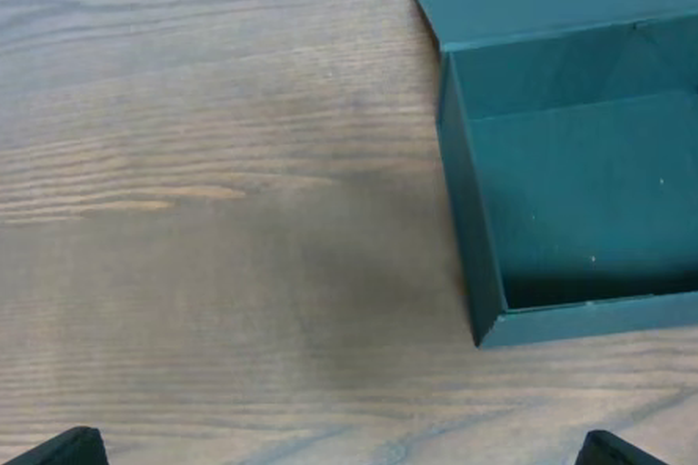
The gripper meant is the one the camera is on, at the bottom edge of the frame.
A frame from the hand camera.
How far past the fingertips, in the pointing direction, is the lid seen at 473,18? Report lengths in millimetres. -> ~402 mm
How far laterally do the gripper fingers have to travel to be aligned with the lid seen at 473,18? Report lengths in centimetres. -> right 11.4 cm
